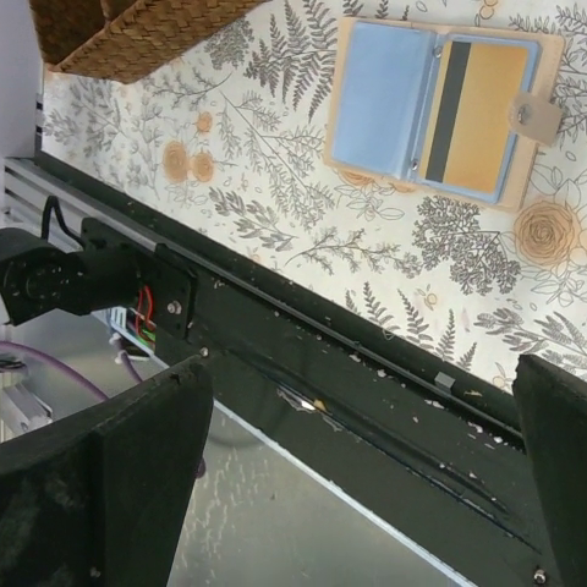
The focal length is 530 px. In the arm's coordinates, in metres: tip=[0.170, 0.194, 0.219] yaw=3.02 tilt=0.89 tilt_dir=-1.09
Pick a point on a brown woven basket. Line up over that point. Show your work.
Brown woven basket: pixel (107, 39)
Spot straight below the gripper: (567, 276)
Offset right in the picture ~ -0.345 m
Offset up in the picture ~ 0.174 m
Picture right, in the arm's axes = (cos(yaw), sin(yaw)) = (cos(3.02), sin(3.02)) = (-0.993, 0.121)
Picture up, in the arm's axes = (-sin(yaw), cos(yaw)) = (-0.121, -0.993)
Move = offset right * picture right + offset up * picture up = -0.345 * (-0.993, 0.121) + 0.174 * (-0.121, -0.993) = (0.322, -0.215) m
Target = tip + move = (0.170, 0.194) + (0.322, -0.215) = (0.492, -0.021) m
Length of the move = sqrt(0.322**2 + (-0.215)**2) = 0.387 m
Lined up to begin with (within 0.02 m)? 0.387 >= 0.02, so no
